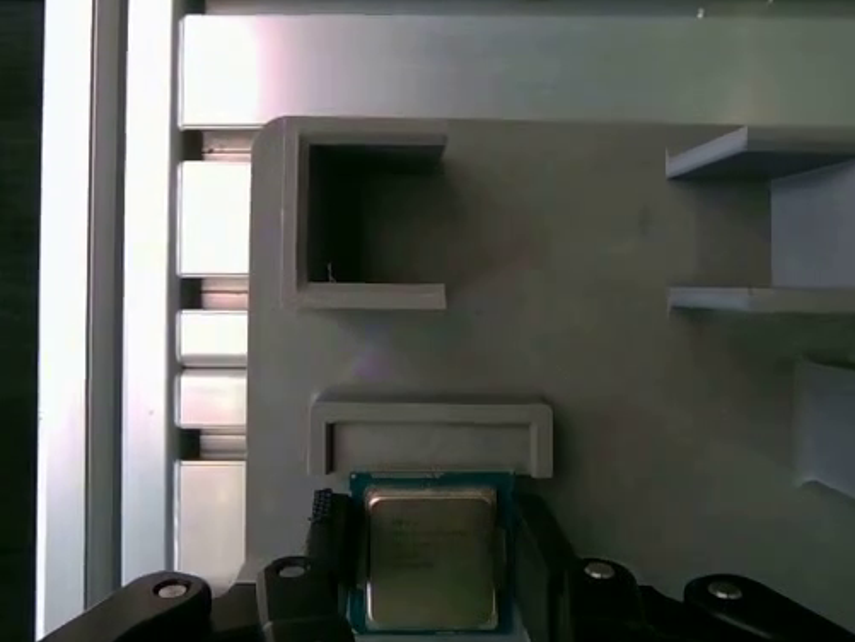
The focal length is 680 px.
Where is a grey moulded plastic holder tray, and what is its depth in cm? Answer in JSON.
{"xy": [833, 181], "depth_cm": 15.0}
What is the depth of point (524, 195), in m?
0.175
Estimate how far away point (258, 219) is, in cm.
17.5
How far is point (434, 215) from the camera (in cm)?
17.5
